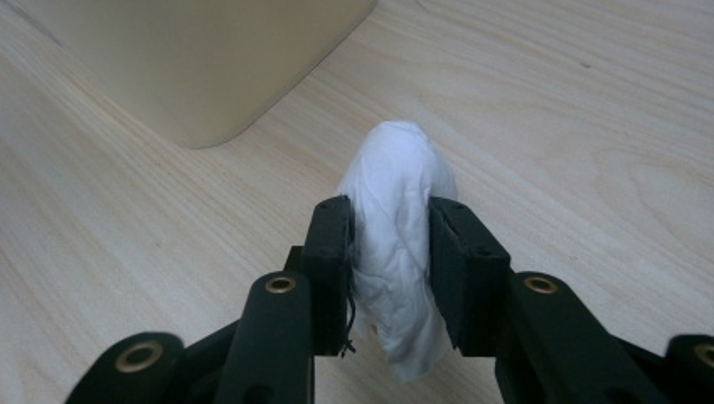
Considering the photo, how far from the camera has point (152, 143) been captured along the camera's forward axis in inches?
6.54

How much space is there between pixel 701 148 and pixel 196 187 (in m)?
0.201

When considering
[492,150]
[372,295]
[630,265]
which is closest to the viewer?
[372,295]

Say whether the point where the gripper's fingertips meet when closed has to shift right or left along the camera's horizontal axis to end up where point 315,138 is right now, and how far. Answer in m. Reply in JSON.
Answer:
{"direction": "left", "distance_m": 0.026}

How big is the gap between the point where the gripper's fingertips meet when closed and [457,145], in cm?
5.8

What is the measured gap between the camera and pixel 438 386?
0.320 feet

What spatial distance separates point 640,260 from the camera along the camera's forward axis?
4.87 inches

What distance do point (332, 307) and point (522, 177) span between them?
0.101 meters

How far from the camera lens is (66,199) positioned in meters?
0.156

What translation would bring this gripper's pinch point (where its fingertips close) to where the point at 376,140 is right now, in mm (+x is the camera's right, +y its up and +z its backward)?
(-3, 25, 1)

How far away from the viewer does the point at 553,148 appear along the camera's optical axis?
14.6 centimetres

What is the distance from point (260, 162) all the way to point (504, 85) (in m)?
0.113

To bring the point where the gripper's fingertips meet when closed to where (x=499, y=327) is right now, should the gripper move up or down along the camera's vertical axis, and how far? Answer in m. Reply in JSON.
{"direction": "down", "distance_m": 0.019}

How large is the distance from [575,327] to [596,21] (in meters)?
0.180

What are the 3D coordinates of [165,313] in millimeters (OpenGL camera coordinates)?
(-68, -40, -130)

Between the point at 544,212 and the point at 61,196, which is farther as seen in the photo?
the point at 61,196

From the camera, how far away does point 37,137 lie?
0.174 metres

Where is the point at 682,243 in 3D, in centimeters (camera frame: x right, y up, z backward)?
(11.2, -1.4, -12.5)

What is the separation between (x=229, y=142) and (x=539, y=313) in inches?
5.56

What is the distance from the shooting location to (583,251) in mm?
127

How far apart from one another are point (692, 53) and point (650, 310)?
123mm

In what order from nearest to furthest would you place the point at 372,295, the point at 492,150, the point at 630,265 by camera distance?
the point at 372,295, the point at 630,265, the point at 492,150

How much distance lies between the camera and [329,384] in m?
0.115

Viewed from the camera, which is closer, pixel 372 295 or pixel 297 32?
pixel 372 295

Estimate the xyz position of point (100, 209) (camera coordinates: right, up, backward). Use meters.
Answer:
(-0.108, -0.003, -0.153)

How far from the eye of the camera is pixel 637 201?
0.437 ft

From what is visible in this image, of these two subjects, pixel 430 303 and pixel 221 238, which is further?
pixel 221 238
